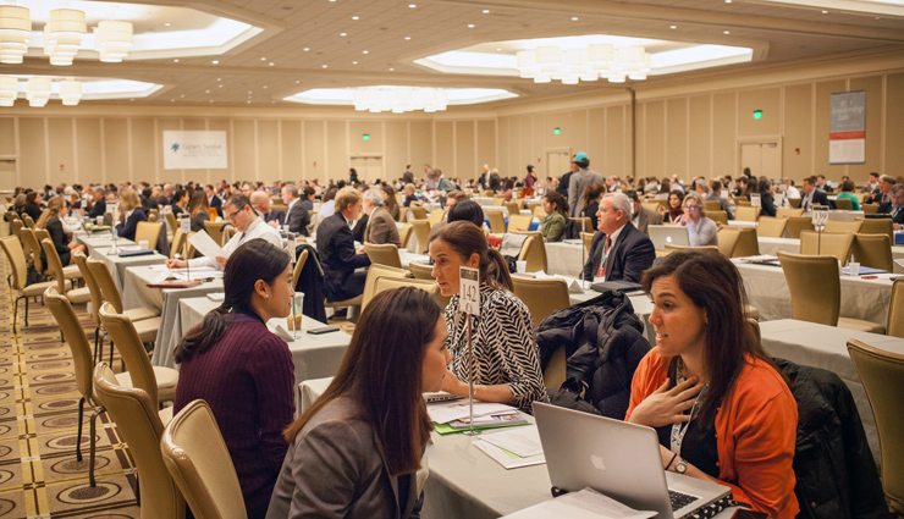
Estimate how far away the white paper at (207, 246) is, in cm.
722.7
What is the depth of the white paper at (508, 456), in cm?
260.0
